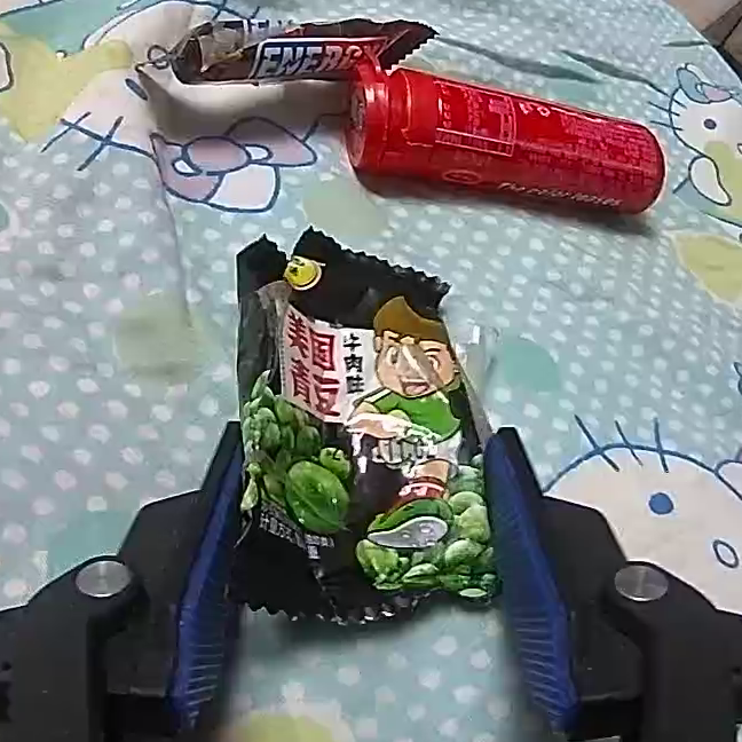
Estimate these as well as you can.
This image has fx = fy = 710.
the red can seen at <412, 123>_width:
27 mm
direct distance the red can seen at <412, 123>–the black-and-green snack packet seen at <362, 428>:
86 mm
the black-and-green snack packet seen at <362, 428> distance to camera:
119 mm
